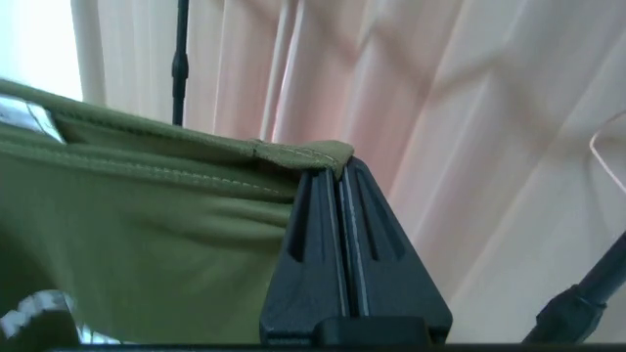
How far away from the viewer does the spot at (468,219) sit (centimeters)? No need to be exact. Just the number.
52
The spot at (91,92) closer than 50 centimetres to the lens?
Nope.
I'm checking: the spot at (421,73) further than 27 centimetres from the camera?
Yep.
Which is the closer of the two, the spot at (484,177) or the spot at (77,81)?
spot at (484,177)
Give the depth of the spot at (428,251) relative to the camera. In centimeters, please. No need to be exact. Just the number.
59
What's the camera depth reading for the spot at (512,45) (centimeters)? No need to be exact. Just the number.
42
